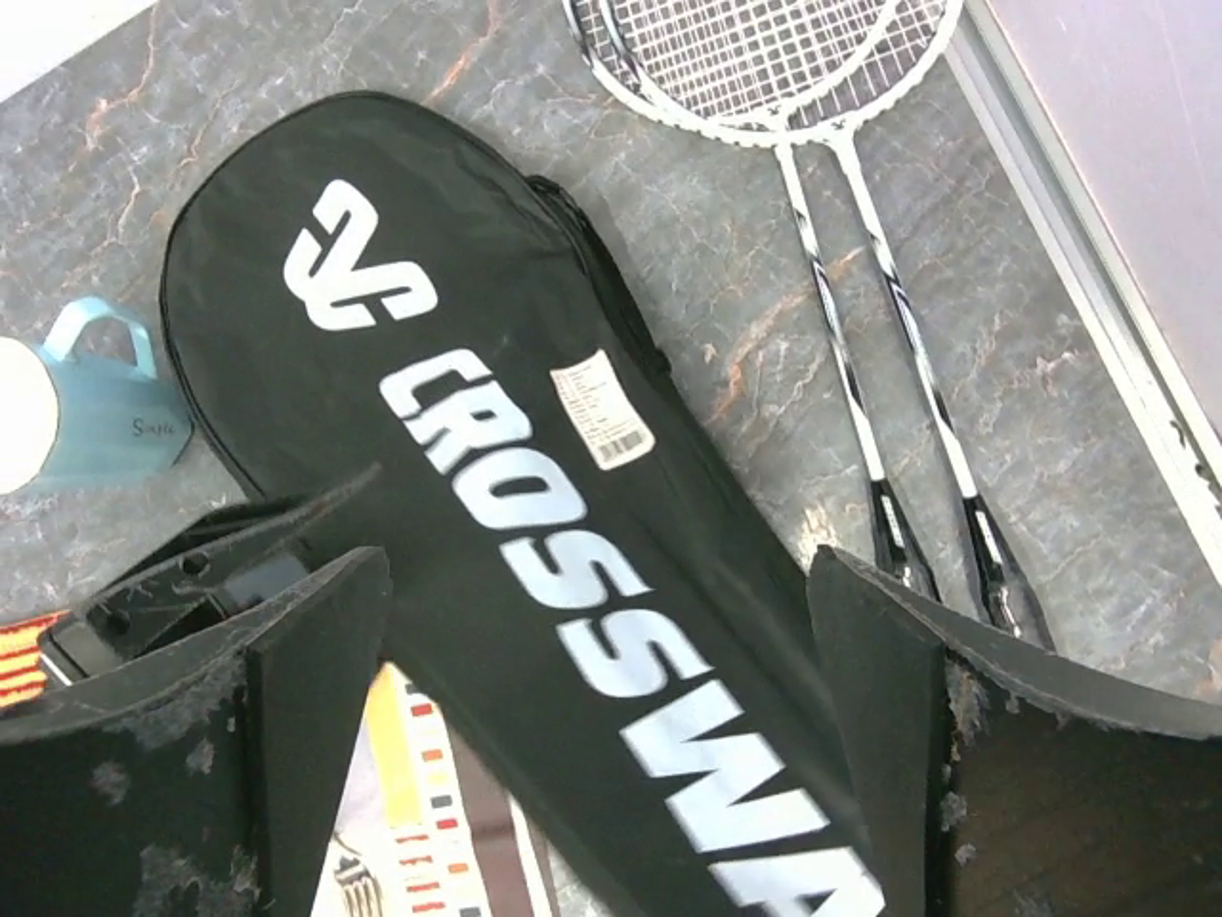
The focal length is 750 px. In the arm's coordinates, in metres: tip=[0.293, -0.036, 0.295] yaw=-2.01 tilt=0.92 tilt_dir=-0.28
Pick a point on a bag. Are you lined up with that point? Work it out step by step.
Bag: at (401, 304)
Spot straight below the gripper: (701, 517)
Gap right in the image ≈ -0.175 m
Gap up in the image ≈ 0.128 m
Image right, in the arm's axes = (cos(yaw), sin(yaw)) = (cos(-2.01), sin(-2.01)) = (-0.425, -0.905)
Image up, in the arm's axes = (-sin(yaw), cos(yaw)) = (0.905, -0.425)
Move = gap right × image right + gap up × image up = -0.175 × (-0.425, -0.905) + 0.128 × (0.905, -0.425) = (0.190, 0.104) m
New position = tip + move = (0.293, -0.036) + (0.190, 0.104) = (0.483, 0.068) m
Length of the move = √(0.190² + 0.104²) = 0.217 m
Lined up (within 0.02 m)? 0.217 ≥ 0.02, so no
